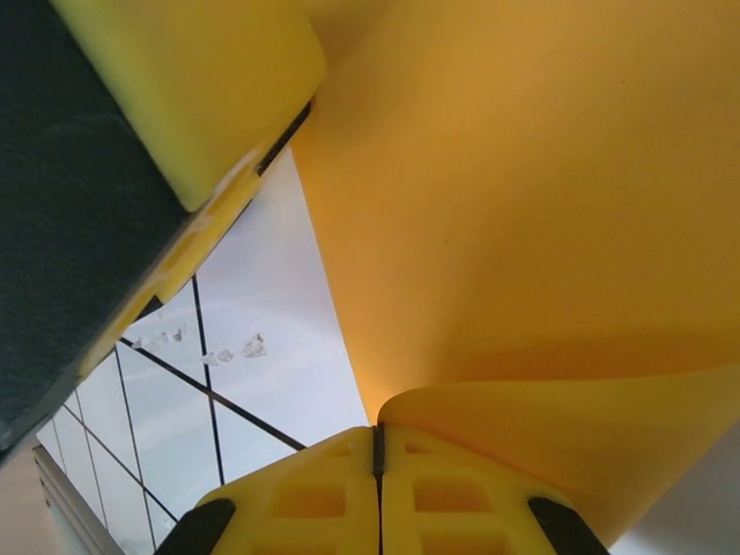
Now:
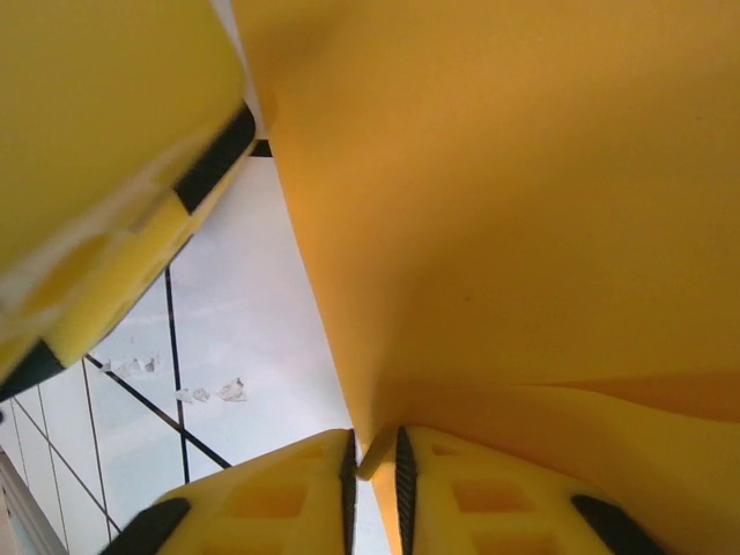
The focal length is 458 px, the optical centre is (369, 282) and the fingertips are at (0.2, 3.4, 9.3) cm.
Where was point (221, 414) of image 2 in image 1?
[245, 372]
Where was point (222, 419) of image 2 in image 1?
[246, 376]
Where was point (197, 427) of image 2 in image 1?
[223, 386]
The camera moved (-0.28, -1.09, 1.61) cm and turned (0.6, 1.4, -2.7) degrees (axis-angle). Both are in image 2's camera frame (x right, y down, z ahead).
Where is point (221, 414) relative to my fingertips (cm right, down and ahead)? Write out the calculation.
Match in image 1: (245, 372)
Lens distortion: small
Corrected for the turn = (245, 372) rotated by (-0.6, -1.4, 2.7) degrees = (228, 371)
Shift in y = 371 - 414 = -43 px
Pixels from centre = 371 - 282 = 89 px
Depth = (focal length × move down - pixels from centre × move ahead) / shift = (458 × (-1.09) - 89 × 1.61) / (-43) = (-499.22 - 143.29) / (-43) = -642.51 / (-43) = 14.9 cm
Right of the camera = (x - centre x) × depth / focal length = (221 - 369) × 14.9 / 458 = -4.8 cm
Down from the camera = (y - centre y) × depth / focal length = (414 - 282) × 14.9 / 458 = 4.3 cm
From the fingertips = (right, down, depth) - fingertips = (-4.8, 4.3, 14.9) - (0.2, 3.4, 9.3) = (-5.0, 0.9, 5.6) cm
Is that point where the fingertips would close? no
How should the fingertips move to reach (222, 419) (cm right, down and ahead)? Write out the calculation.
Match in image 1: (246, 376)
Lens distortion: small
Corrected for the turn = (246, 376) rotated by (-0.6, -1.4, 2.7) degrees = (229, 375)
Shift in y = 375 - 419 = -44 px
Pixels from centre = 375 - 282 = 93 px
Depth = (focal length × move down - pixels from centre × move ahead) / shift = (458 × (-1.09) - 93 × 1.61) / (-44) = (-499.22 - 149.73) / (-44) = -648.95 / (-44) = 14.7 cm
Right of the camera = (x - centre x) × depth / focal length = (222 - 369) × 14.7 / 458 = -4.7 cm
Down from the camera = (y - centre y) × depth / focal length = (419 - 282) × 14.7 / 458 = 4.4 cm
From the fingertips = (right, down, depth) - fingertips = (-4.7, 4.4, 14.7) - (0.2, 3.4, 9.3) = (-4.9, 1.0, 5.4) cm
Is that point where the fingertips would close? no
